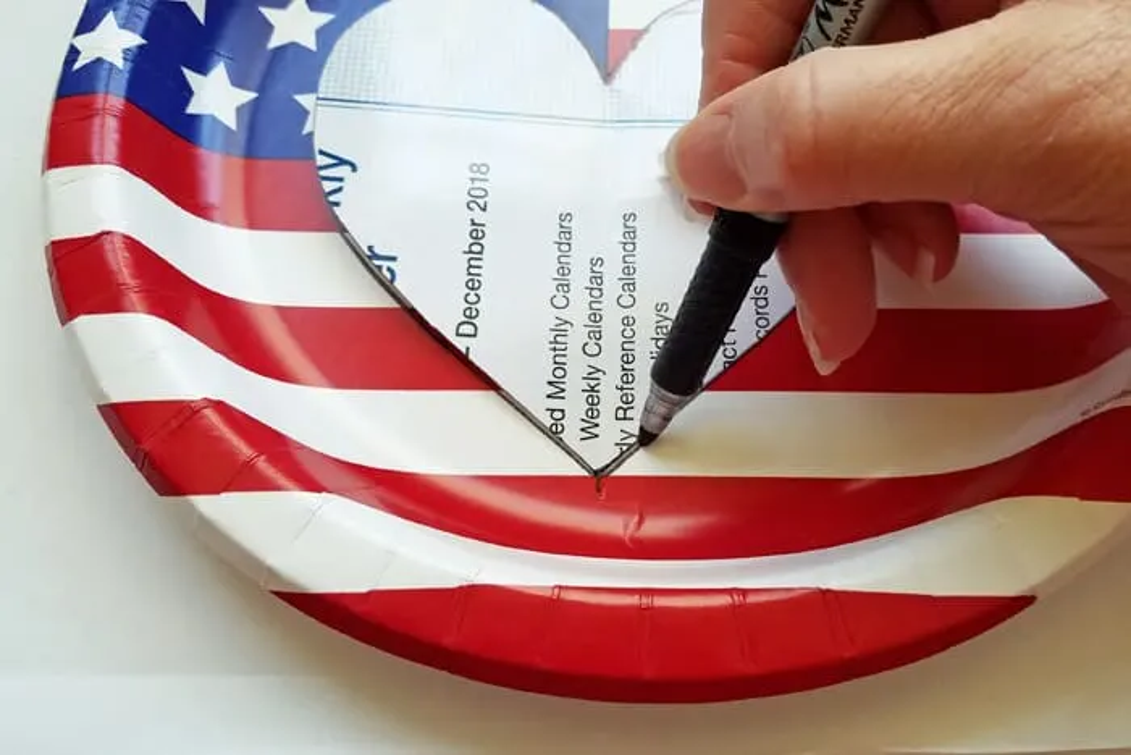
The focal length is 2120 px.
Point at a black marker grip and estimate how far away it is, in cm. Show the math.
Location: (714, 298)
Opposite edges: (668, 390), (755, 217)
Apparent size = √((755 - 668)² + (390 - 217)²) = 194 px
Actual size ≈ 3.3 cm
Depth = focal length × actual size / apparent size = 2120 × 3.3 / 194 = 36.1 cm
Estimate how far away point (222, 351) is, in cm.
38.2
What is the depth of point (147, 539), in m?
0.370
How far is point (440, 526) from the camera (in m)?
0.367
